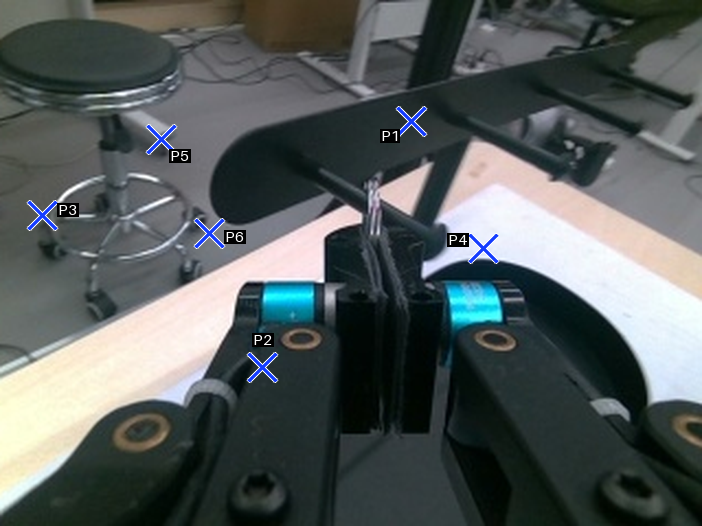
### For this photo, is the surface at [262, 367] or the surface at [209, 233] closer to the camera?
The surface at [262, 367]

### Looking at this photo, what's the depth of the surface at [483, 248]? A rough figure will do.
Approx. 17 inches

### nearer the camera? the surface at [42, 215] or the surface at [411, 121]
The surface at [411, 121]

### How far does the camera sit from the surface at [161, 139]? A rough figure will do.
Approx. 59 inches

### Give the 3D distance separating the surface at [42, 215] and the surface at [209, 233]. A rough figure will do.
Approx. 17 inches

